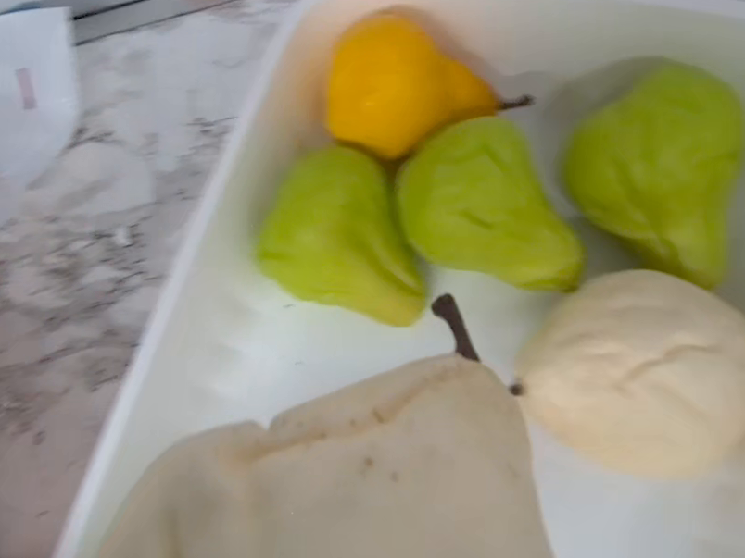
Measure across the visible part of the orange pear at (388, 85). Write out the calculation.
Physical size: about 6.5 cm
Edges: (324, 119), (450, 53)
Size in pixels = sqrt((450 - 324)^2 + (119 - 53)^2) = 142 px
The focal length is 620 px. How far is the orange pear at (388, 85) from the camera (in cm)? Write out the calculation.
Distance = focal length * physical size / size in pixels = 620 * 6.5 / 142 = 28.4 cm
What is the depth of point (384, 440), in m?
0.08
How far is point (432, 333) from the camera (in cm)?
31.0
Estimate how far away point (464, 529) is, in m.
0.08
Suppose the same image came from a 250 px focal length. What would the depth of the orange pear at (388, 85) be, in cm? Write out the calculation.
Distance = focal length * physical size / size in pixels = 250 * 6.5 / 142 = 11.4 cm
